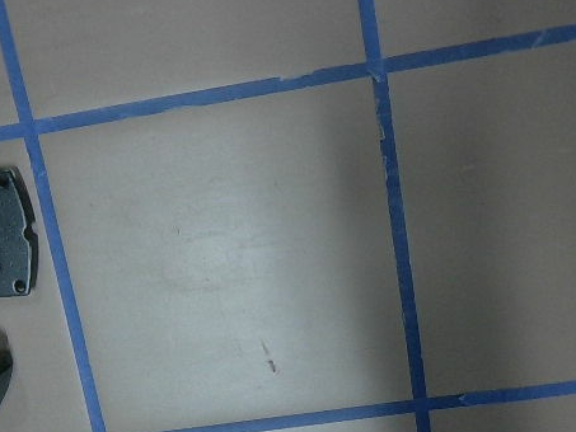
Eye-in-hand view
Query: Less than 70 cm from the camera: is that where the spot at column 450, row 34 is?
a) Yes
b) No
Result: a
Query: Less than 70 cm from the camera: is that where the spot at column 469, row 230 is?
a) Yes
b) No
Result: a
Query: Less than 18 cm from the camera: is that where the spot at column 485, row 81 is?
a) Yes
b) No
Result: b
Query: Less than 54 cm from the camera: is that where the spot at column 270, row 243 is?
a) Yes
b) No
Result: a
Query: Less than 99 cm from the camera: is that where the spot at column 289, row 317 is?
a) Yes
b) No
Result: a
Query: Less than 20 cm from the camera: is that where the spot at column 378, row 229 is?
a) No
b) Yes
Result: a
